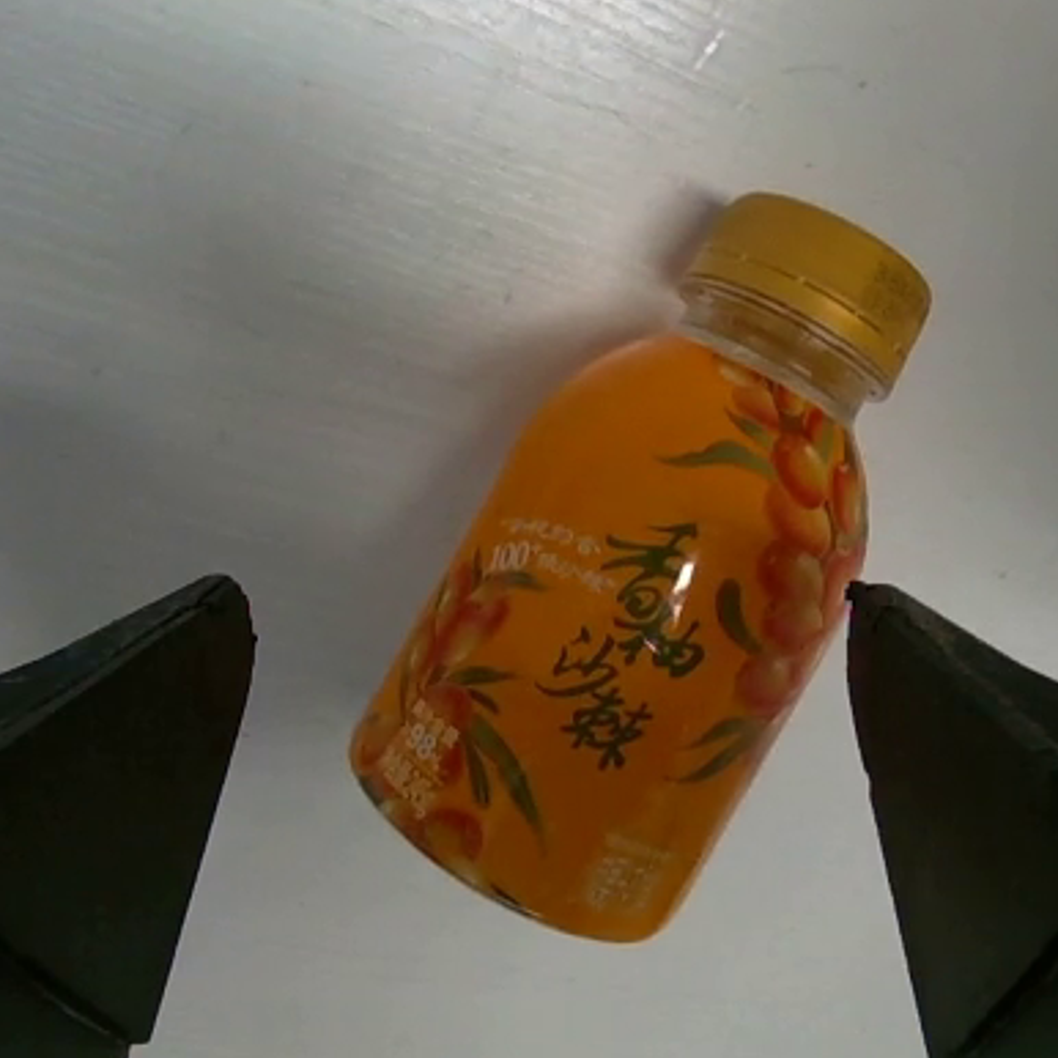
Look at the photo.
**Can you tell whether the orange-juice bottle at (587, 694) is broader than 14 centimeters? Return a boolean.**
False

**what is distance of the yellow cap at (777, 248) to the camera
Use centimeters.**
17.0 centimeters.

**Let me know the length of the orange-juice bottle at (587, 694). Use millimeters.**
116 millimeters.

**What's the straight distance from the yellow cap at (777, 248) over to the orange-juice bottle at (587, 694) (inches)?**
3.0 inches.

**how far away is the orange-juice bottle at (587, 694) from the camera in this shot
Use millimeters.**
156 millimeters.

